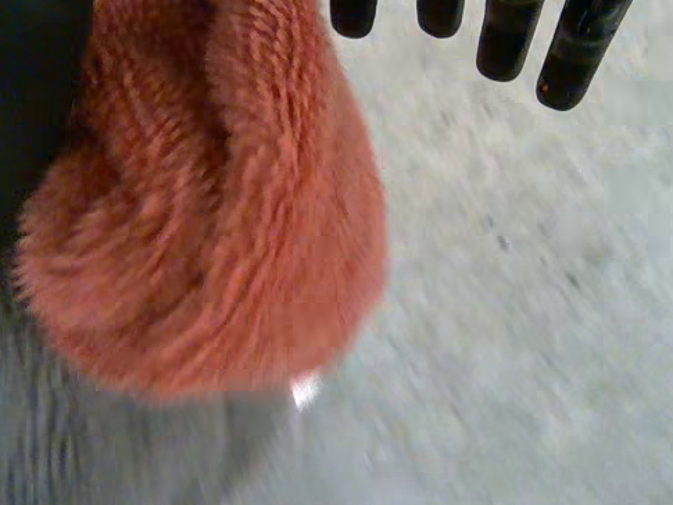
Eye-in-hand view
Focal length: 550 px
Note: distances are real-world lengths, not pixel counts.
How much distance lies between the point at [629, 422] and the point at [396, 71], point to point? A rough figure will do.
approx. 402mm
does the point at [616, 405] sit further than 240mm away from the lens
yes
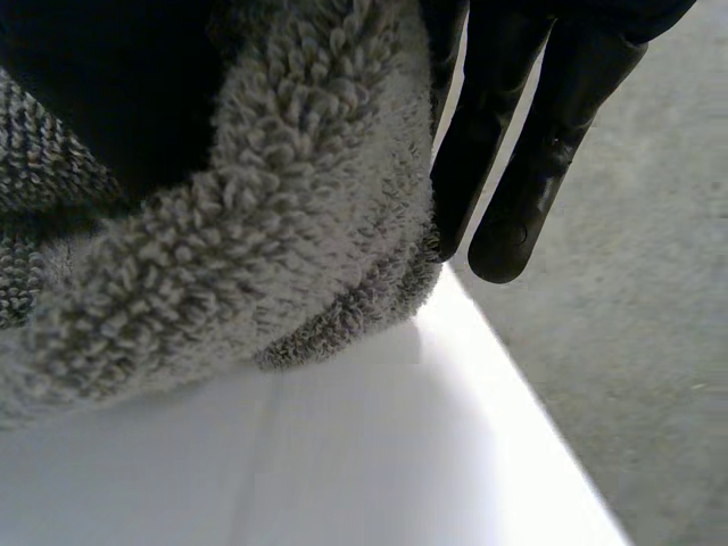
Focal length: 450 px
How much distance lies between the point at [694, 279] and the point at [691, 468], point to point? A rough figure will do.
approx. 298mm
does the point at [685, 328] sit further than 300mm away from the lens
yes
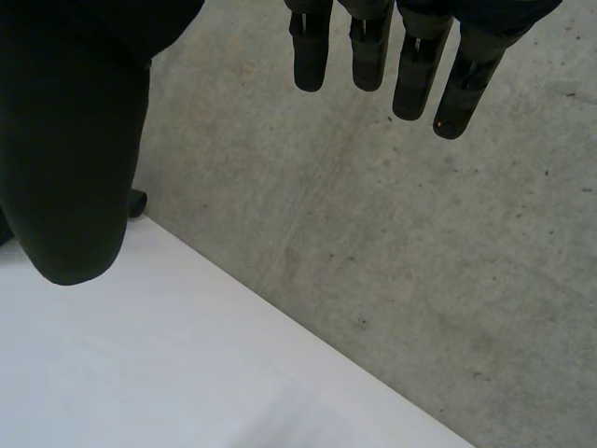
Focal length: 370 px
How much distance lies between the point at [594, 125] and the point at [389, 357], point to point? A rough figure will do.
approx. 493mm
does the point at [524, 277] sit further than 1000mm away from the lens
no
